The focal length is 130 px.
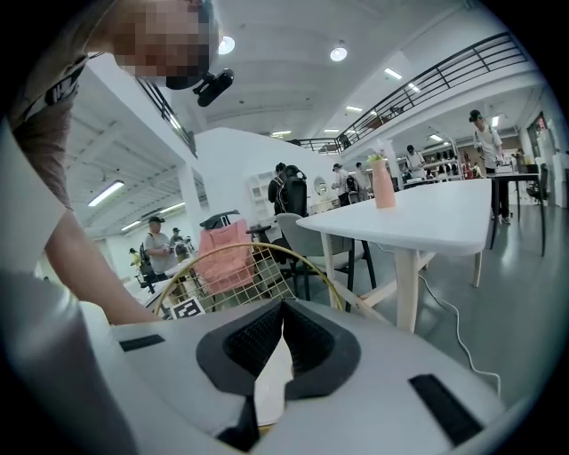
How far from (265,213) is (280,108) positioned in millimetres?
5571

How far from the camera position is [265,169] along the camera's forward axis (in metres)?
3.276

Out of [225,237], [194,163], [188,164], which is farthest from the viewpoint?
[194,163]

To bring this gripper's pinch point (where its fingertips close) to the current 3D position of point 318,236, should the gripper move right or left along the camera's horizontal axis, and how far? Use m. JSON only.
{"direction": "right", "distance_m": 0.167}

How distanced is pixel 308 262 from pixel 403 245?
1.214ft

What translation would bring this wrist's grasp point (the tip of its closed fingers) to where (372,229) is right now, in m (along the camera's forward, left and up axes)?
(0.072, -0.135, 0.052)

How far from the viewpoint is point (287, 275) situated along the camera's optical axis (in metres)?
1.411

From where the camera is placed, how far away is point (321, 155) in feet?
12.413

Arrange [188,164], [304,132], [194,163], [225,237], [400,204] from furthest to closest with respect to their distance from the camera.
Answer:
[304,132] → [194,163] → [188,164] → [225,237] → [400,204]

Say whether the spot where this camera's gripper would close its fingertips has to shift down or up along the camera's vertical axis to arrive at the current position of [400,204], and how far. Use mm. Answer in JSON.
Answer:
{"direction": "up", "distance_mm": 123}

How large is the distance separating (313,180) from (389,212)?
12.199 feet

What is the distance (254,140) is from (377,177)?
379.5cm

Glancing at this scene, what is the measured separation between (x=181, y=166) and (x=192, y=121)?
3097 millimetres

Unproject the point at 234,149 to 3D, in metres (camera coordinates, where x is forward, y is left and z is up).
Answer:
(3.050, 1.333, 2.070)

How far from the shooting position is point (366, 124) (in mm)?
4021

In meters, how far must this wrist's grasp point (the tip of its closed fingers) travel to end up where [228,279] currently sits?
1.266

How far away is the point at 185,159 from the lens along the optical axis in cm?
206.1

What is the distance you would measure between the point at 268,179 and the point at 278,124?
5.335m

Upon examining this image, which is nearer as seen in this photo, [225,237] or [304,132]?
[225,237]

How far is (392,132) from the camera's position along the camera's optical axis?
301.6cm

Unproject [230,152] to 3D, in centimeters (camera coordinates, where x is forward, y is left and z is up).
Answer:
(303.3, 141.6, 198.8)

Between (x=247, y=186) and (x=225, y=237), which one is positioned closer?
(x=225, y=237)

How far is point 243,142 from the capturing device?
3.092m

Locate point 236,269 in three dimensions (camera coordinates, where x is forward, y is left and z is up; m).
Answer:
(1.202, 0.472, -0.385)

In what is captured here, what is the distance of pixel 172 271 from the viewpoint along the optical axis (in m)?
1.533

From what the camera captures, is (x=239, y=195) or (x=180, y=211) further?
(x=180, y=211)

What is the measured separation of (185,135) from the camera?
2572 mm
